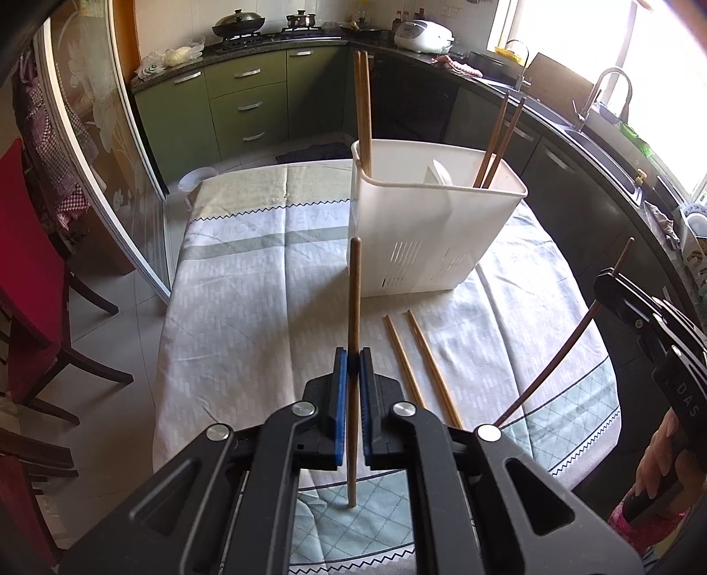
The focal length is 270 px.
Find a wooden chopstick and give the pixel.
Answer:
[355, 301]

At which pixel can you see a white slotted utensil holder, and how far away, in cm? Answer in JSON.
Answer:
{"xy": [433, 220], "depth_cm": 20.3}

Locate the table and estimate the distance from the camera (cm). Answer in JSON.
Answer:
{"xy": [247, 283], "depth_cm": 30.3}

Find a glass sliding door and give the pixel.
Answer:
(110, 145)

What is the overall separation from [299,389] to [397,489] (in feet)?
0.451

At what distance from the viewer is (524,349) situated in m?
0.282

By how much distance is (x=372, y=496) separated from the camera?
0.197 m

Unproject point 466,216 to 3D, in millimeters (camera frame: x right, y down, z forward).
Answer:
(93, -60, 200)

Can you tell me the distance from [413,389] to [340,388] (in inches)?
7.30

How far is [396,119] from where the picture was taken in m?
1.238

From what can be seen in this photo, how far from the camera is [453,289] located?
1.055ft

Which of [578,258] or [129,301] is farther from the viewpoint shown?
[129,301]

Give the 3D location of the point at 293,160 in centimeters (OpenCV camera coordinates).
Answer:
(-38.2, -84.8, 161.6)

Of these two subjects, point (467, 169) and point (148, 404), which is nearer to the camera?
point (467, 169)

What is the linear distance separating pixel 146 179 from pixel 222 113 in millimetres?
579

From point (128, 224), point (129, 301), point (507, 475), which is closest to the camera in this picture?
point (507, 475)

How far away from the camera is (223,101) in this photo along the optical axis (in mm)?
1146

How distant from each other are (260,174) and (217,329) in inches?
11.01

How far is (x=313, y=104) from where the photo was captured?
147.1cm

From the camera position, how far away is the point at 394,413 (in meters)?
0.077

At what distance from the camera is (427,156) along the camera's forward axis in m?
0.213
